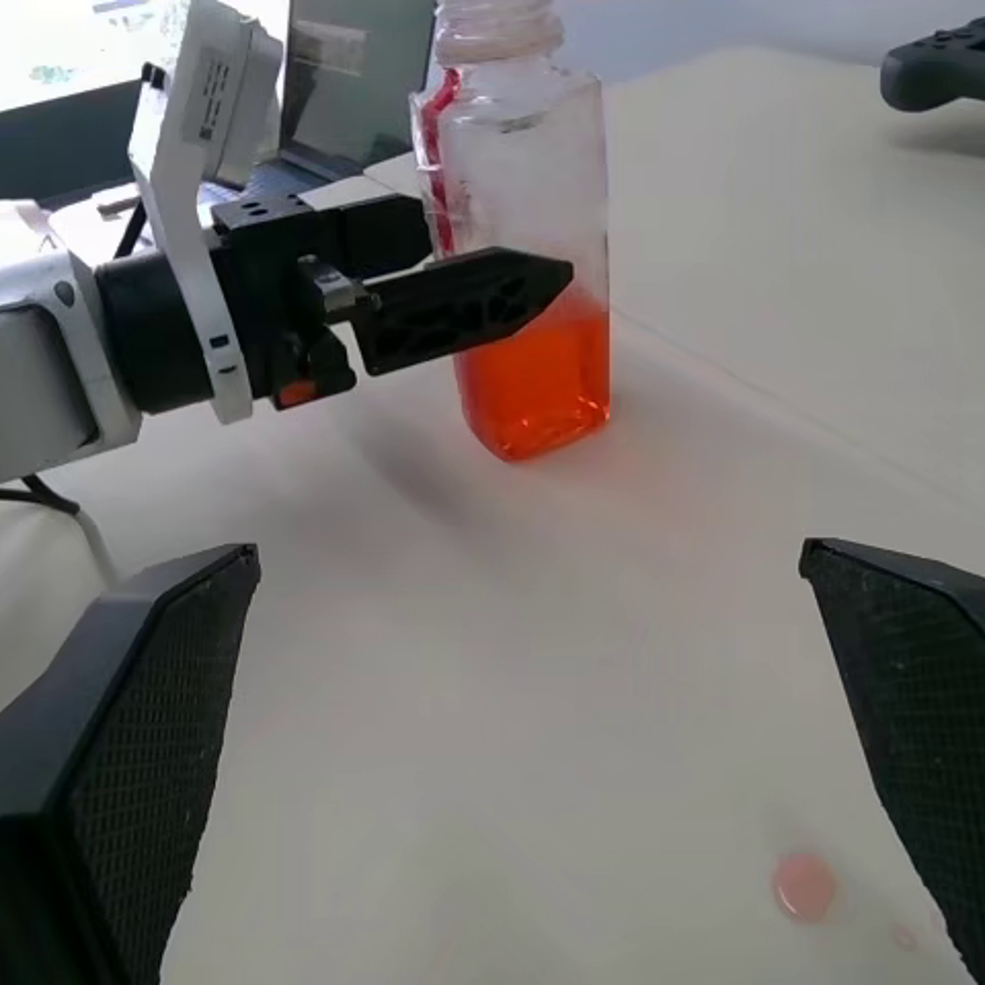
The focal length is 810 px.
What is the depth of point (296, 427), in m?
0.35
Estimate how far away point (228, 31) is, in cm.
21.1
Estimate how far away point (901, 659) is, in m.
0.08
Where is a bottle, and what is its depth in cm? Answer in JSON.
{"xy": [509, 128], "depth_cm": 24.6}
